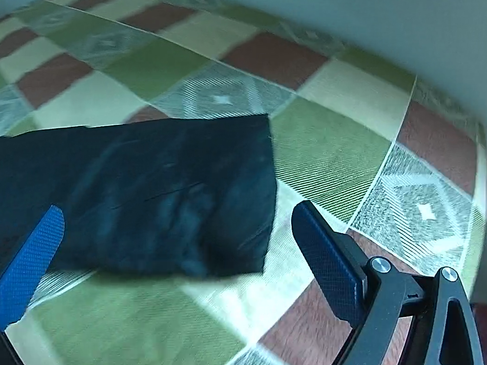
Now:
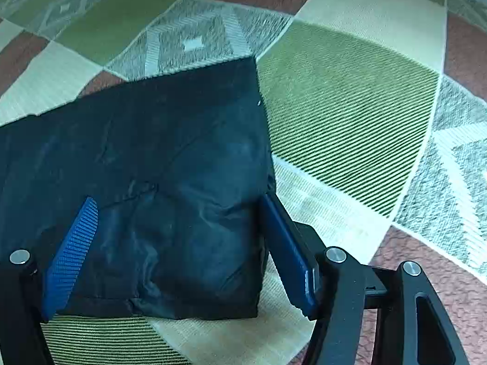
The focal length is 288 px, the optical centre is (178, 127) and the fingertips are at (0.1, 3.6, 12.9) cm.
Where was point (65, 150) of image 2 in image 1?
[126, 154]
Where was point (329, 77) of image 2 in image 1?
[316, 135]
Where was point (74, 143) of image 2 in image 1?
[135, 151]
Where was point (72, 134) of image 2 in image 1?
[133, 145]
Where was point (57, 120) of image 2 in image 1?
[116, 133]
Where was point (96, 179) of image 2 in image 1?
[151, 179]
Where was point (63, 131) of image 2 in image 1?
[124, 142]
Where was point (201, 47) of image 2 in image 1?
[228, 103]
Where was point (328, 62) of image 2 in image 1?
[317, 126]
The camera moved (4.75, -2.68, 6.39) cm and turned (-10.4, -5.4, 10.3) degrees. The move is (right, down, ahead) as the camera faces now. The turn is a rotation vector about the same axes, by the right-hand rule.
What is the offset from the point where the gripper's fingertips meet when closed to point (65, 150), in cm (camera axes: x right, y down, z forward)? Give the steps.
Same point in image 1: (126, 154)
Lens distortion: small
Without the rotation = (126, 154) rotated by (10.4, 5.4, -10.3) degrees = (155, 108)
Parallax in x = 155 - 65 = 90 px
Pixels from centre = 155 - 178 = -23 px
Depth = (focal length * move right - pixels from centre * move ahead) / parallax = (288 * 4.75 - (-23) * 6.39) / 90 = (1368 - (-146.97)) / 90 = 1514.97 / 90 = 16.8 cm
Right of the camera ≈ -7.1 cm
Down from the camera ≈ 1.4 cm
From the fingertips = (right, down, depth) - fingertips = (-7.1, 1.4, 16.8) - (0.1, 3.6, 12.9) = (-7.2, -2.2, 3.9) cm
Would the fingertips close on that exact spot? no
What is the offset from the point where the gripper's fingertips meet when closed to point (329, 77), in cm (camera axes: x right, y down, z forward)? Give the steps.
Same point in image 1: (316, 135)
Lens distortion: too large to triangulate
Depth ≈ 14.7 cm
Right of the camera ≈ 8.7 cm
Down from the camera ≈ -2.9 cm
From the fingertips = (right, down, depth) - fingertips = (8.7, -2.9, 14.7) - (0.1, 3.6, 12.9) = (8.6, -6.5, 1.8) cm
Would the fingertips close on that exact spot? no
